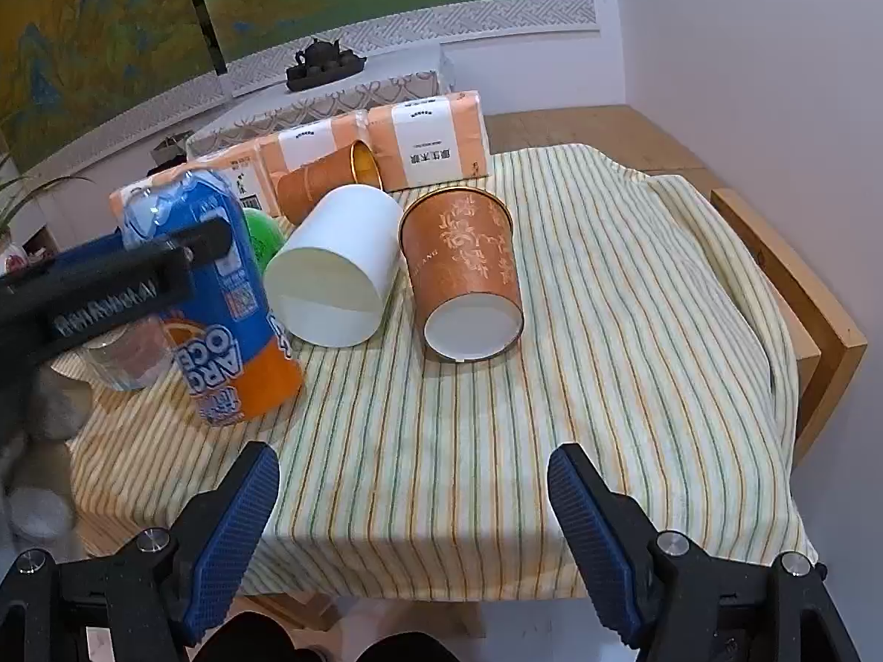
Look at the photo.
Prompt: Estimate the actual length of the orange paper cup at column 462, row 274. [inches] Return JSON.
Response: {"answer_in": 4.1}

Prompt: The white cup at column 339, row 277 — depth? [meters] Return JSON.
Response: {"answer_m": 0.256}

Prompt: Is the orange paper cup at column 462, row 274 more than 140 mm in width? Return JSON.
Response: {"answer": false}

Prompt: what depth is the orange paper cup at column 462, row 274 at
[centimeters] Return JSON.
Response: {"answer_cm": 22.9}

